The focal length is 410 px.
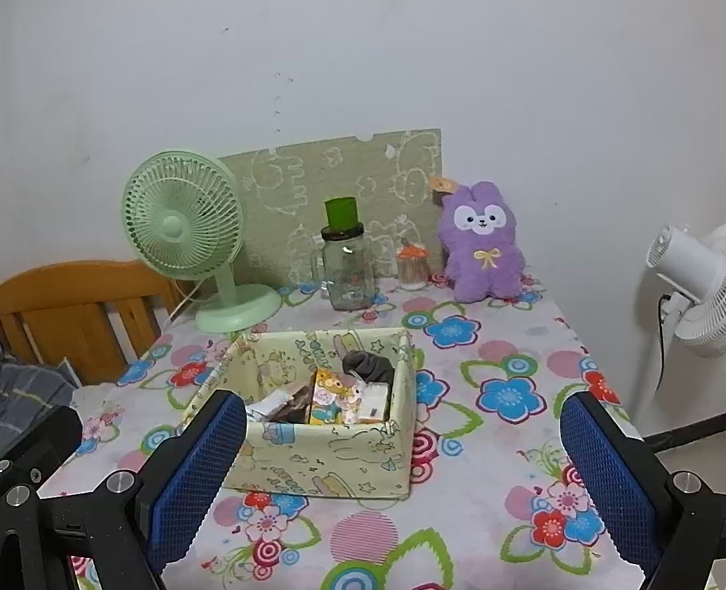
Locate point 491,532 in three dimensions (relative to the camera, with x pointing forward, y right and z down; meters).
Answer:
(0.288, 0.101, 0.199)

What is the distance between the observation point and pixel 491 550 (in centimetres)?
27.2

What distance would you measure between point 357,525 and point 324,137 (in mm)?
645

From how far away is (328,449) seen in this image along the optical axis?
1.033ft

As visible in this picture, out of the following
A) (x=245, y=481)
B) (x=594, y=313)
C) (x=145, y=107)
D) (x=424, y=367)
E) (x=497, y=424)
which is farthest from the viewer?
(x=594, y=313)

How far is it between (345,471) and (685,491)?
0.981 feet

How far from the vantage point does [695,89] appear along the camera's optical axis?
583mm

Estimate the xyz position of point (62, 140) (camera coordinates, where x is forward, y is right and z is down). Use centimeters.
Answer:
(74.7, -74.3, -36.0)

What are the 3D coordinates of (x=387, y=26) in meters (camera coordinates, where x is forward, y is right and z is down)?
(0.627, 0.033, -0.484)

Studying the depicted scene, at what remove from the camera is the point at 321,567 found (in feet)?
0.929

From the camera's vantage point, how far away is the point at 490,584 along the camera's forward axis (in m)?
0.243

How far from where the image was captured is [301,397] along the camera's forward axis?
1.448 feet

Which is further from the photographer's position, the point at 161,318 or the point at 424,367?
the point at 161,318

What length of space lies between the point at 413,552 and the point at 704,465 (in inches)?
50.70

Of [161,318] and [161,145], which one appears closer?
[161,145]

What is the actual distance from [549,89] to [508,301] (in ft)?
1.348

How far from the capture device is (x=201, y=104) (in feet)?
2.328

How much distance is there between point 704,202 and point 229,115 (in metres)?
1.057

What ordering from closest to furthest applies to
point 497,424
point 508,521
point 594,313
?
point 508,521
point 497,424
point 594,313

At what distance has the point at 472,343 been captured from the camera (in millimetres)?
555

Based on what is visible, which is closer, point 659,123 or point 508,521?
point 508,521

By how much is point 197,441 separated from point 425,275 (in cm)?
68.1

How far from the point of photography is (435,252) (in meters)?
0.801
